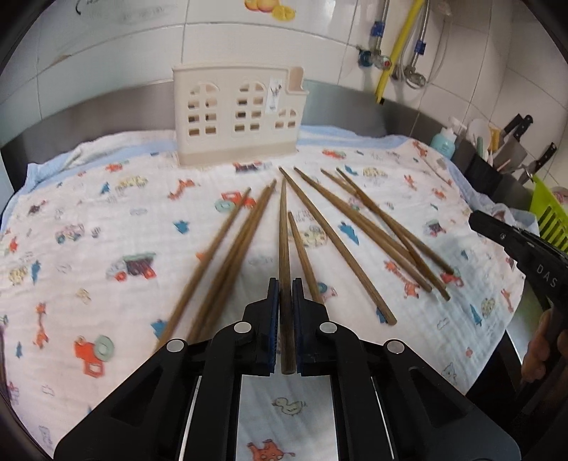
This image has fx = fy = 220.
**Question:** What's the straight distance from the spot at column 214, row 58 over to the spot at column 207, row 210, in mm? Tell me briefly.
**Answer:** About 295 mm, straight-line.

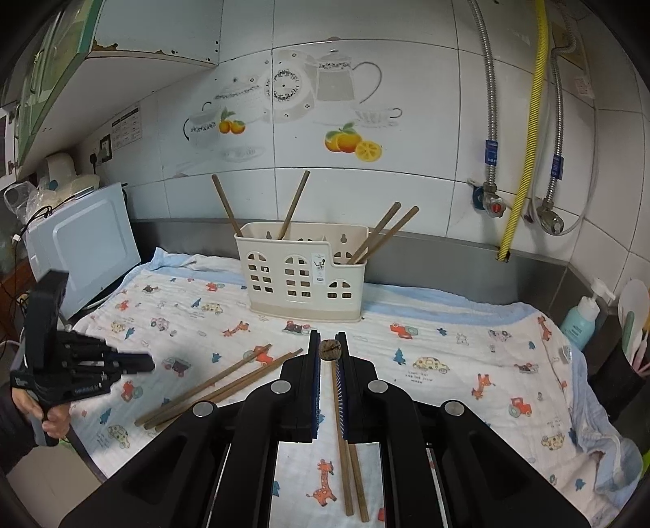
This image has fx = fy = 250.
**Question:** What's the straight distance from the spot at column 334, row 352 over to the spot at column 125, row 214, in mm? Tell me briefly.
**Answer:** About 686 mm, straight-line.

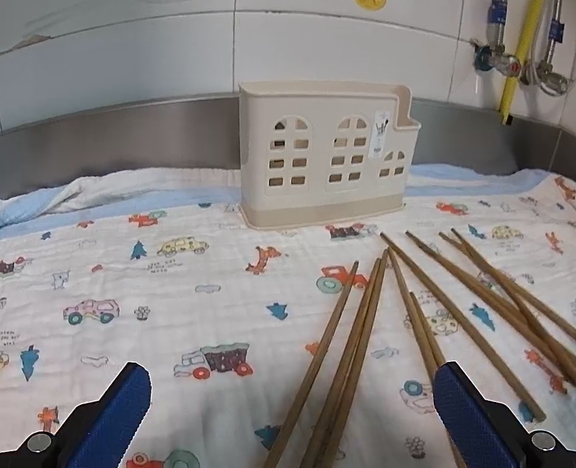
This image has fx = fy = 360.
**Question:** What's the straight distance from the spot at column 308, row 227 over to the spot at column 150, row 226, in mm? Tell me briefly.
**Answer:** About 169 mm, straight-line.

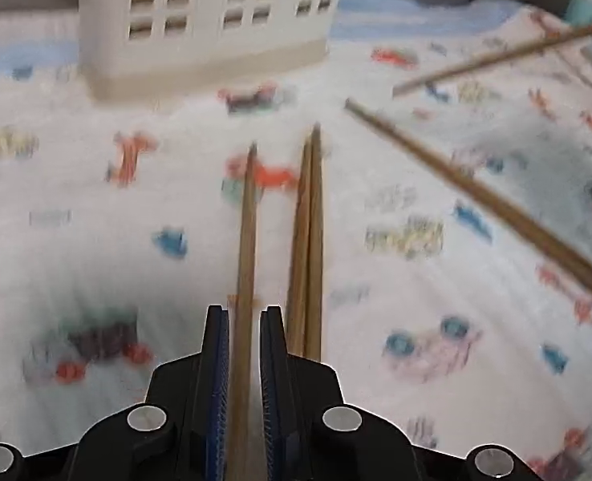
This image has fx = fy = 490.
**Question:** What's the straight distance from the spot at column 256, row 454 over to the spot at column 166, row 283, in mm? Tell me briefly.
**Answer:** About 87 mm, straight-line.

